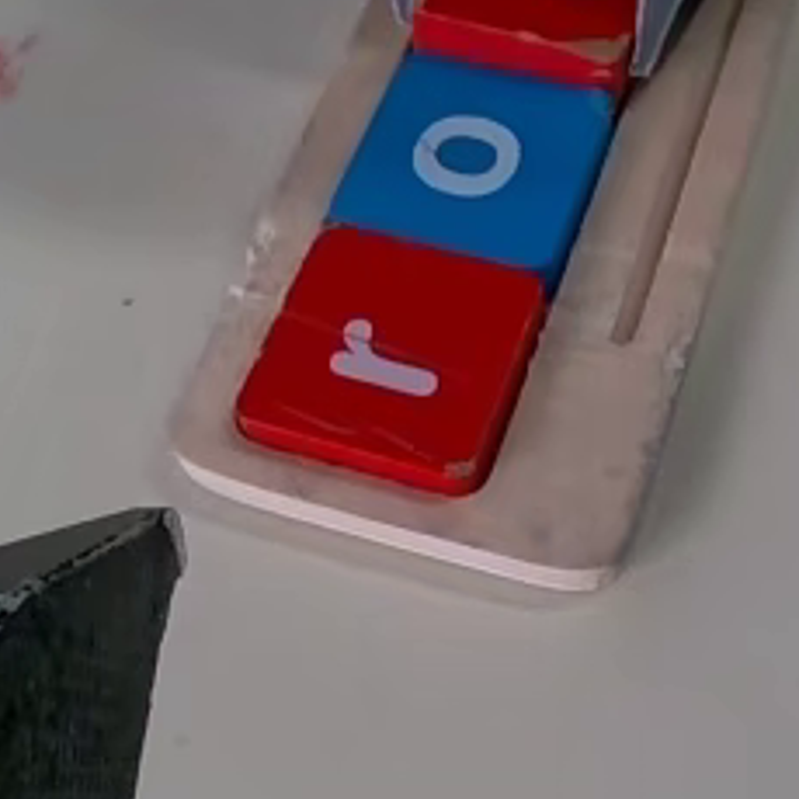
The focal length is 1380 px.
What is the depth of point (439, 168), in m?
0.183
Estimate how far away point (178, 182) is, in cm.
19.3
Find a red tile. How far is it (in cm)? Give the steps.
Pixel: (390, 373)
Endpoints: (276, 326), (514, 391)
Apparent size = √((514 - 276)² + (391 - 326)²) = 247 px
Physical size ≈ 3.1 cm
Distance = focal length × physical size / apparent size = 1380 × 3.1 / 247 = 17.3 cm
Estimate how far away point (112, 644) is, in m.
0.088
